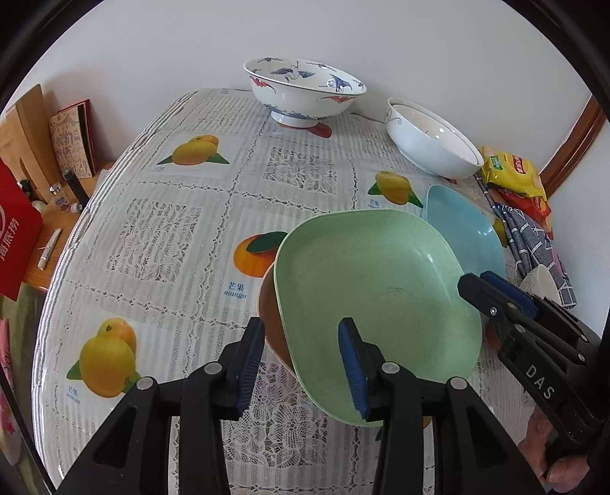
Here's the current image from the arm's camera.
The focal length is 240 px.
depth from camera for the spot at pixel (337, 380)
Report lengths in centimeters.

12.6

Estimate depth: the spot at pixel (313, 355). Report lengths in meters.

0.130

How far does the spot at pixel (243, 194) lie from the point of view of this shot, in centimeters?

21.7

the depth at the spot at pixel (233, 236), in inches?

7.6

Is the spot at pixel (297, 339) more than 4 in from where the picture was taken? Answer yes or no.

yes

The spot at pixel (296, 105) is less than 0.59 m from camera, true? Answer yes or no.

yes

